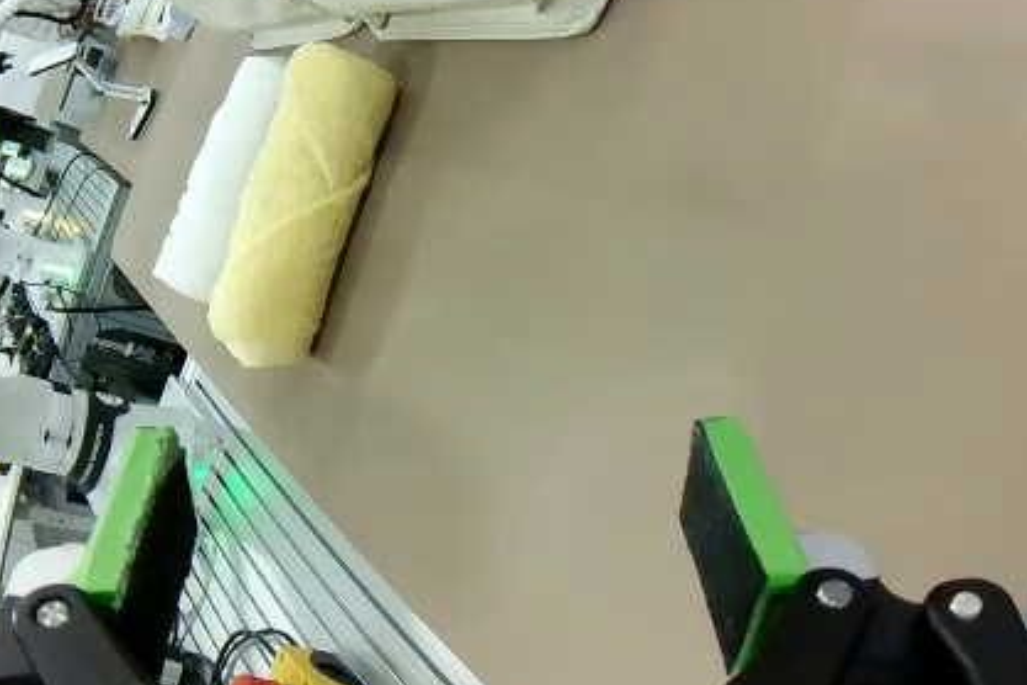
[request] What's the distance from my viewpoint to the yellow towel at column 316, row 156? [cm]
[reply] 59.1 cm
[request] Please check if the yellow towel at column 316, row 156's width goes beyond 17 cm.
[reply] no
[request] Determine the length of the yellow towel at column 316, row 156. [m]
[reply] 0.221 m
